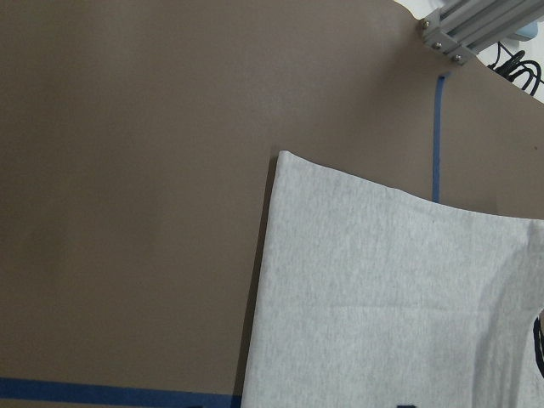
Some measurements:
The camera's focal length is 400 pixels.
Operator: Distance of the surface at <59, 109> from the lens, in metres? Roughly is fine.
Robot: 0.25 metres
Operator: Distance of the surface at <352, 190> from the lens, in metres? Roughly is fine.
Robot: 0.34 metres
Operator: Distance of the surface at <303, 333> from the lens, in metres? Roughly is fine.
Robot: 0.29 metres
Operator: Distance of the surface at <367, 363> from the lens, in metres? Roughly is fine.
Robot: 0.32 metres
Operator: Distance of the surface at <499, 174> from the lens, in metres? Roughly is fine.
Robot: 0.46 metres
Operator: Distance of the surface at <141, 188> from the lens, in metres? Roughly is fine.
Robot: 0.26 metres
